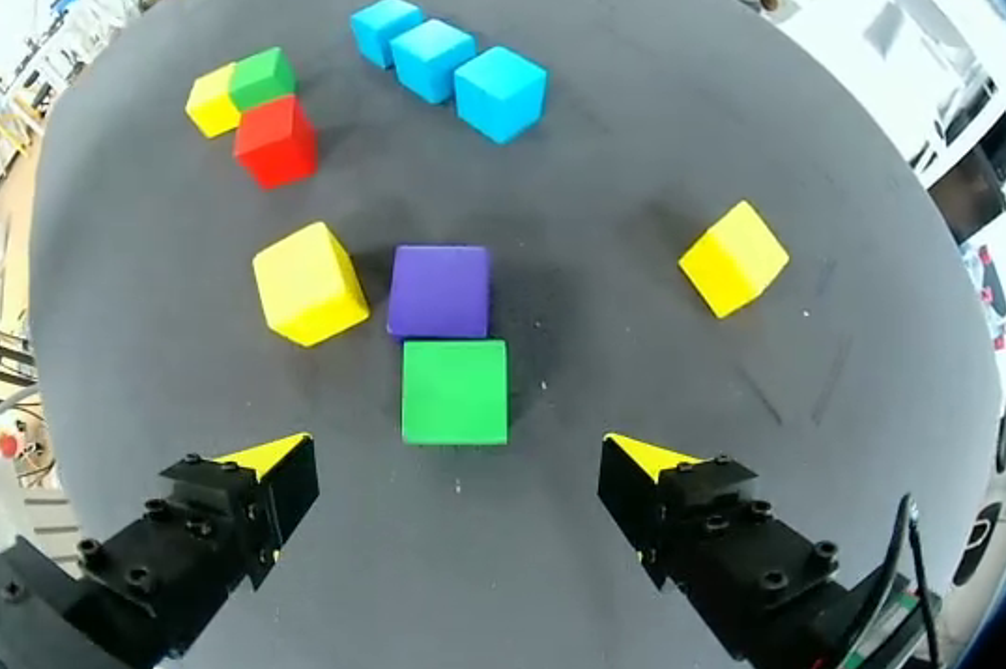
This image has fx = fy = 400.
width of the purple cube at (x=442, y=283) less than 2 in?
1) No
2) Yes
2
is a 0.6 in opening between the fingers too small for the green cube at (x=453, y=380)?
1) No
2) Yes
2
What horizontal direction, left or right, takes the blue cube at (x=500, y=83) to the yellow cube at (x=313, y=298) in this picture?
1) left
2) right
1
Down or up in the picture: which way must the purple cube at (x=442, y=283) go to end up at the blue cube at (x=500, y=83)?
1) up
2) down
1
